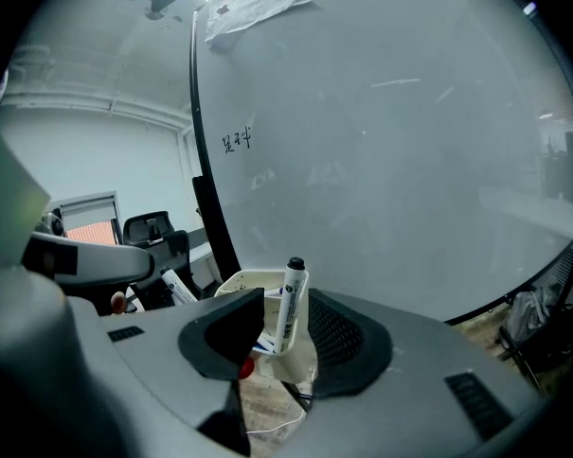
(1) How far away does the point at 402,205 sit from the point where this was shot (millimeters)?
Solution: 128
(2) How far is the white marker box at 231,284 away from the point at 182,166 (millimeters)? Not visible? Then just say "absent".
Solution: 2686
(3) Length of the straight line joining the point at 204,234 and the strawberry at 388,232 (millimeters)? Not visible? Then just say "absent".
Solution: absent
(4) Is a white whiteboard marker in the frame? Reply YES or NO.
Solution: YES
